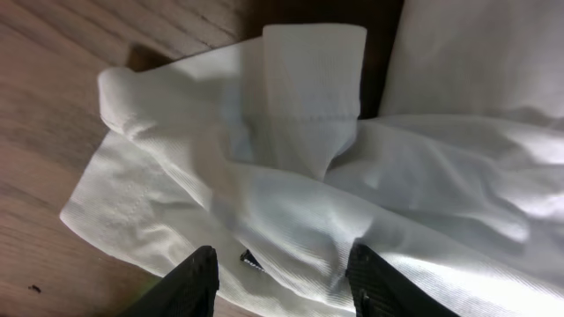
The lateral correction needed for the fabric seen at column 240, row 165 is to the left.
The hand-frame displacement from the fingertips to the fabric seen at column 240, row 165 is 13 mm to the left, 30 mm up and 10 mm forward.
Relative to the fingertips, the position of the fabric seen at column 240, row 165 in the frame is higher.
